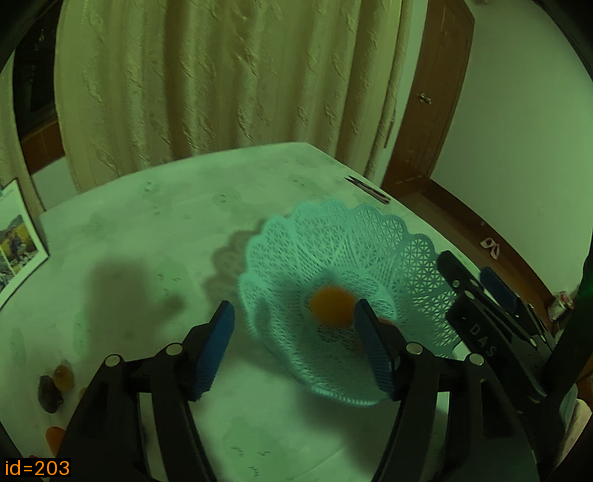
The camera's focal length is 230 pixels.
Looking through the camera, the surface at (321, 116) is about 29 inches away.
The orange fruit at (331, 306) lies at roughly 8 inches from the camera.
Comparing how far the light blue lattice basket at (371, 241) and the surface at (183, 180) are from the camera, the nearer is the light blue lattice basket at (371, 241).
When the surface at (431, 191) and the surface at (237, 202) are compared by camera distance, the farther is the surface at (431, 191).
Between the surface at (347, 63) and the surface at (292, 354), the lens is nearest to the surface at (292, 354).
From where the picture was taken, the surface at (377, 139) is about 35 inches away.
